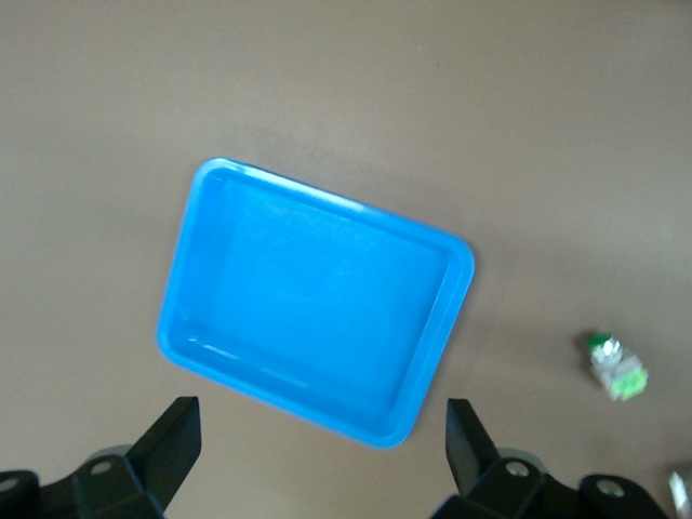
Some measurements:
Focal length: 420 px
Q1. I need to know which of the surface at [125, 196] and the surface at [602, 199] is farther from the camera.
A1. surface at [125, 196]

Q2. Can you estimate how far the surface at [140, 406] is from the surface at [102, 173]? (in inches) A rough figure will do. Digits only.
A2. 12

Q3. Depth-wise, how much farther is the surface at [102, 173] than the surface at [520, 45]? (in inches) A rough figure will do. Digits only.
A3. 4

